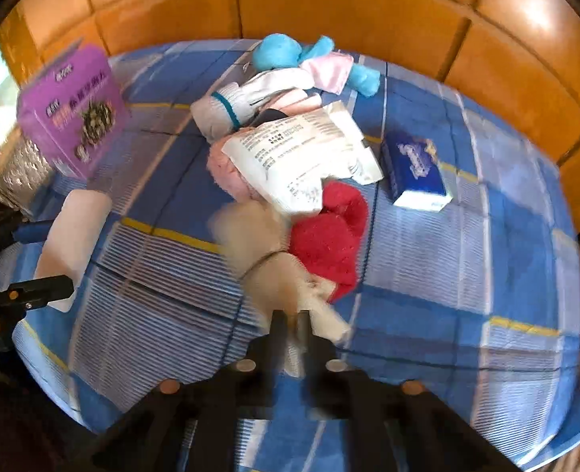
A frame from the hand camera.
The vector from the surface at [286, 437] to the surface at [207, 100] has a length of 28.5 centimeters.
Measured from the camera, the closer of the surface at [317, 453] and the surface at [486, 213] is the surface at [317, 453].
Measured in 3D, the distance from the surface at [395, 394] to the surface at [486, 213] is 24.3 centimeters.
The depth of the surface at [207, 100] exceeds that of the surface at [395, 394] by 13.5 centimeters.
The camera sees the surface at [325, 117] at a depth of 18.6 centimeters.
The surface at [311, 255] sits 14.8 centimeters from the camera.
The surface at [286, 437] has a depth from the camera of 12.4 centimeters.
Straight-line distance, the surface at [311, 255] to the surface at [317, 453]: 14.0 centimeters.
